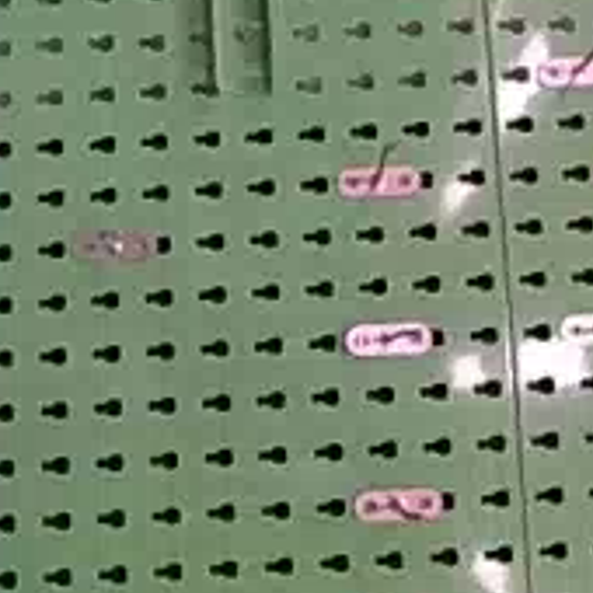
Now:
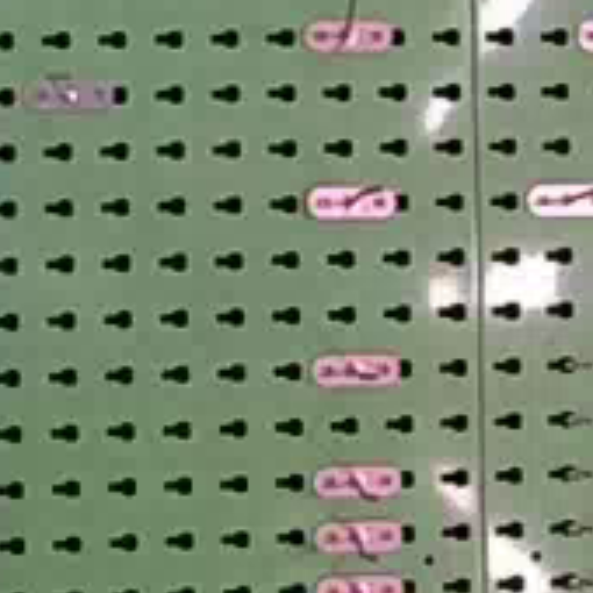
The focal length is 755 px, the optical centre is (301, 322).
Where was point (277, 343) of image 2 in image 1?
[319, 479]
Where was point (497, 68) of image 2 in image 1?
[522, 204]
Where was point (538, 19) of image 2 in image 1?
[560, 157]
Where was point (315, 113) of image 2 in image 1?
[350, 254]
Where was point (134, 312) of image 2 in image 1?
[178, 453]
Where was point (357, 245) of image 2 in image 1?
[395, 381]
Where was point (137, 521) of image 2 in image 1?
out of view
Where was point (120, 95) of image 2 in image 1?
[164, 245]
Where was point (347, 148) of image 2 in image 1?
[381, 287]
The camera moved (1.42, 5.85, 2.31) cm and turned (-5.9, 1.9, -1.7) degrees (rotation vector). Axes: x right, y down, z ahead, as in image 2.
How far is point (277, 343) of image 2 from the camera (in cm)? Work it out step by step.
Match in image 1: (319, 479)
Lens distortion: small
With the camera's turn undone = (319, 479) rotated by (5.9, -1.9, 1.7) degrees = (290, 399)
Shift in y = 399 - 343 = 56 px
Pixels from centre = 399 - 322 = 77 px
Depth = (focal length * move down - pixels from centre * move ahead) / shift = (755 * 5.85 - 77 * 2.31) / 56 = (4416.75 - 177.87) / 56 = 4238.88 / 56 = 75.7 cm
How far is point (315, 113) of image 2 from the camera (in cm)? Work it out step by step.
Match in image 1: (350, 254)
Lens distortion: small
With the camera's turn undone = (350, 254) rotated by (5.9, -1.9, 1.7) degrees = (329, 176)
Shift in y = 176 - 113 = 63 px
Pixels from centre = 176 - 322 = -146 px
Depth = (focal length * move down - pixels from centre * move ahead) / shift = (755 * 5.85 - (-146) * 2.31) / 63 = (4416.75 - (-337.26)) / 63 = 4754.01 / 63 = 75.5 cm
